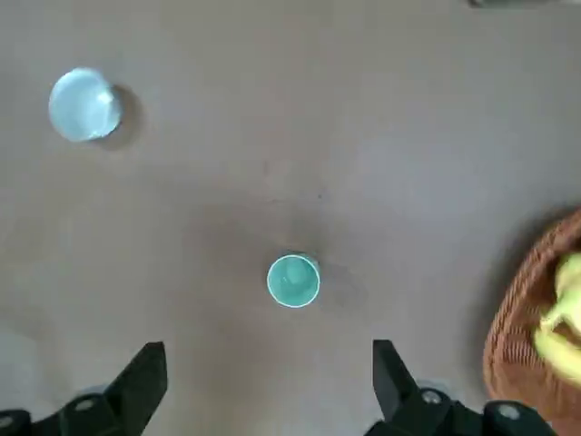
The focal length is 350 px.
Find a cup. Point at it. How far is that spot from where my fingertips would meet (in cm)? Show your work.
Where the fingertips would meet: at (272, 342), depth ~ 15.6 cm
Cup: at (292, 281), depth ~ 57.3 cm
Forward = object depth - fingertip depth = 57.3 - 15.6 = 41.7 cm
Right of the fingertips ~ 1.0 cm
Down from the fingertips ~ 4.6 cm
Total distance = sqrt(forward**2 + right**2 + down**2) = sqrt(41.7**2 + 1.0**2 + 4.6**2) = 42.0 cm
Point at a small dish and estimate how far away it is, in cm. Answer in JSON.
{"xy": [83, 104], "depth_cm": 62.2}
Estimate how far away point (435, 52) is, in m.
0.526
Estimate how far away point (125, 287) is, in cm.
65.9
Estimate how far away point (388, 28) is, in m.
0.537
